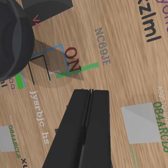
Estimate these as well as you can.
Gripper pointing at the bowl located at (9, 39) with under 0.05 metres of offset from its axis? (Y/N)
N
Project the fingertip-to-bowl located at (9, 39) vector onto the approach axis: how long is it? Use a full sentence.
Only counting the approach direction, the bowl located at (9, 39) is forward of the fingertip plane by 0.073 metres.
